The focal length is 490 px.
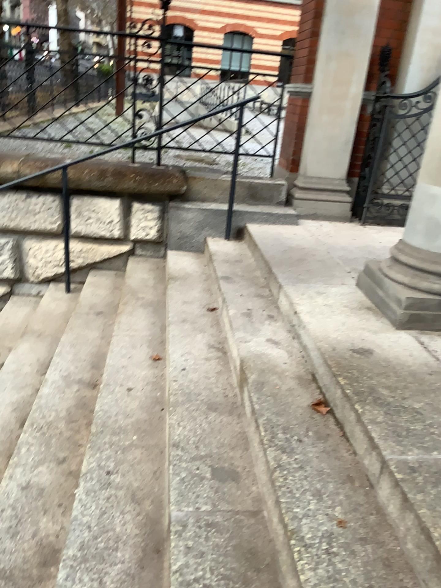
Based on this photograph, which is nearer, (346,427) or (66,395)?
(346,427)

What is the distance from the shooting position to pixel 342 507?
1.47 meters

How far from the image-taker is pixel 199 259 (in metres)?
3.92

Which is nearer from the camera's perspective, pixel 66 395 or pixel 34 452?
pixel 34 452

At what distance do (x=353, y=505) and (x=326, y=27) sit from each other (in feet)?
12.4

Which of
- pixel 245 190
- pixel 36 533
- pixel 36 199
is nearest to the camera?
pixel 36 533

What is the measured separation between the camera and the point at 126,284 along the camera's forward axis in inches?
148

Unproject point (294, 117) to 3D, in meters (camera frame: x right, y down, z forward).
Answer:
(0.67, -1.55, 4.41)

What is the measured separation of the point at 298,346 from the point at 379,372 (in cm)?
52

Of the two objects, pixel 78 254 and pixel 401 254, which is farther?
pixel 78 254

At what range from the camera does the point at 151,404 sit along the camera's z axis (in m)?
2.31

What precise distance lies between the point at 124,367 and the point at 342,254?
176cm

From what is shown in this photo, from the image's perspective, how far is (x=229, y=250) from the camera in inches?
147

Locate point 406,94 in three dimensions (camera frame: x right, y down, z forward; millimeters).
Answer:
(1605, -1660, 4172)

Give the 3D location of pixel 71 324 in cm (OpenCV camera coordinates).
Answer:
(-105, 26, 344)

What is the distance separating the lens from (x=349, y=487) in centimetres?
156

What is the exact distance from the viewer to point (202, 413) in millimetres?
2062

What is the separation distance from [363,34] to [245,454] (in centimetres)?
359

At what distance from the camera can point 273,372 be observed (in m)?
2.17

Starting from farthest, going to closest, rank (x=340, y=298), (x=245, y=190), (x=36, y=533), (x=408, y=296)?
1. (x=245, y=190)
2. (x=340, y=298)
3. (x=408, y=296)
4. (x=36, y=533)

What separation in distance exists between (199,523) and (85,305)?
7.94 ft

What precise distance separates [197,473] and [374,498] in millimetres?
603

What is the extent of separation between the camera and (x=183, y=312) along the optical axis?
299cm
